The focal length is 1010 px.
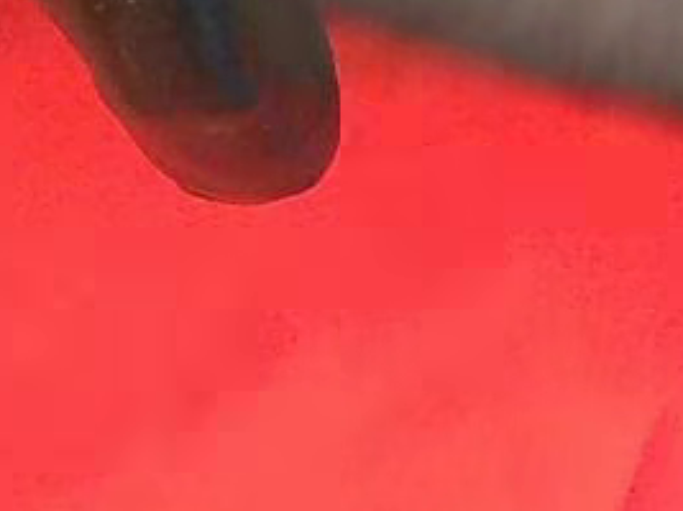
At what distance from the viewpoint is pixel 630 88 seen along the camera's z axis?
0.918 feet

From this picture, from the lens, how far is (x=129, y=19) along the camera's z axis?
0.07 meters

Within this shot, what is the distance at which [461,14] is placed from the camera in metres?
0.27

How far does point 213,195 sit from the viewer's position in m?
0.09

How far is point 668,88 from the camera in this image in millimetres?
281
